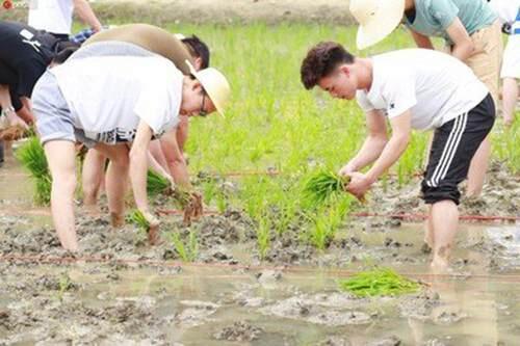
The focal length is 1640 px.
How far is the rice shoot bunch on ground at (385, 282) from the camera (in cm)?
669.9
